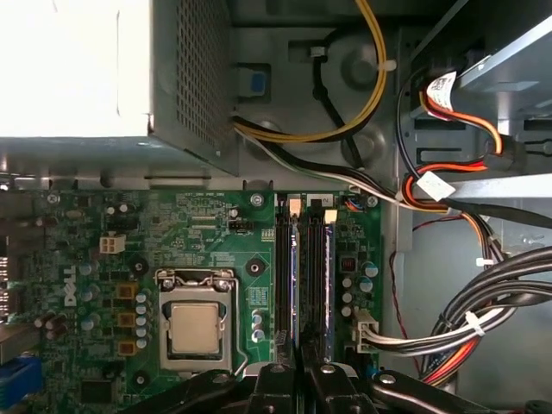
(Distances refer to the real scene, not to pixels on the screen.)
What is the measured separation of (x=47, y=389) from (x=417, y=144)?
0.291 meters

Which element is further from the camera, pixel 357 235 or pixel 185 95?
pixel 357 235

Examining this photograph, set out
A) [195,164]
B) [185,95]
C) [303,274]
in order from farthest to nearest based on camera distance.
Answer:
[303,274]
[195,164]
[185,95]

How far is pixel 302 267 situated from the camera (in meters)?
0.211

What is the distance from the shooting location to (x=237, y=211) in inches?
8.37

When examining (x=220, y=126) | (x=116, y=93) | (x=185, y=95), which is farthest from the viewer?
(x=220, y=126)

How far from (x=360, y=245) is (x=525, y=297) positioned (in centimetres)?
8.9

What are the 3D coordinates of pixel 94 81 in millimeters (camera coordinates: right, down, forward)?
(-40, -29, 75)

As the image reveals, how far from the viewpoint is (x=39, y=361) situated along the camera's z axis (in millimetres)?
222

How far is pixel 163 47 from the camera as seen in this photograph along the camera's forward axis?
0.082 metres

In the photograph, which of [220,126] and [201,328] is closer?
[220,126]

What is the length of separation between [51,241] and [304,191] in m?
0.168

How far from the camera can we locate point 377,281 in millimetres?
216

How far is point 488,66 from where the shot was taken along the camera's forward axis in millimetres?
136

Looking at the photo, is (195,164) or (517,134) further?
(517,134)

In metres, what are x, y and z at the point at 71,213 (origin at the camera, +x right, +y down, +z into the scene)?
(-0.131, 0.001, 0.218)

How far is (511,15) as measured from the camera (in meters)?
0.122

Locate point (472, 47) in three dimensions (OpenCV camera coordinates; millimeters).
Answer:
(86, -71, 147)

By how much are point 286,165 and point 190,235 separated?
0.076m

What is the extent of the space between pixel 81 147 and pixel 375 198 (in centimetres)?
16.8

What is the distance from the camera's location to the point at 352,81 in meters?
0.224

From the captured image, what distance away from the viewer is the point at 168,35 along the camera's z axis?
0.285 ft

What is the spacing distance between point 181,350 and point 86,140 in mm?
172
